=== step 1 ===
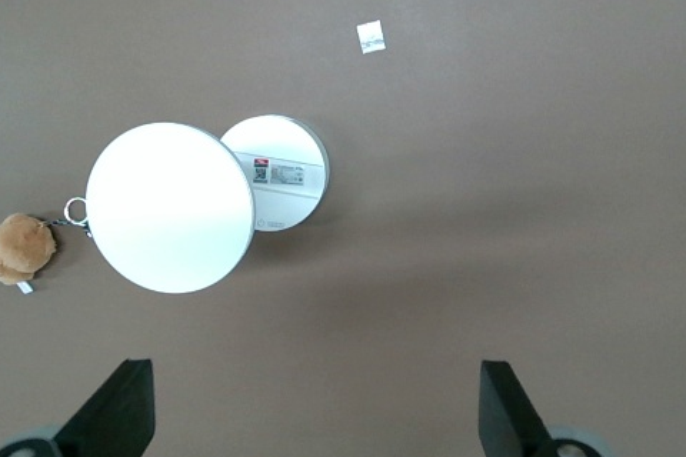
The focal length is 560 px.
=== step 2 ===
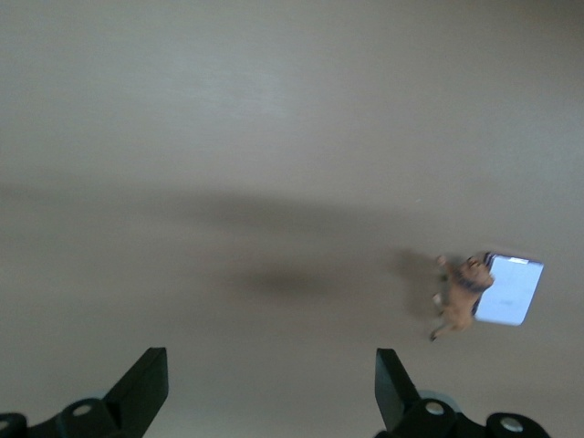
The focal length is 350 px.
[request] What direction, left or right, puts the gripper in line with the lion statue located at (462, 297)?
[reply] Right.
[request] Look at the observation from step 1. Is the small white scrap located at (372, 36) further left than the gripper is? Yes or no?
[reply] No.
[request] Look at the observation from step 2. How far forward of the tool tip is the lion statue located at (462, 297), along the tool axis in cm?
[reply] 23.0 centimeters.
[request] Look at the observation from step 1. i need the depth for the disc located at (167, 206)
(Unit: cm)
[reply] 36.9 centimeters.
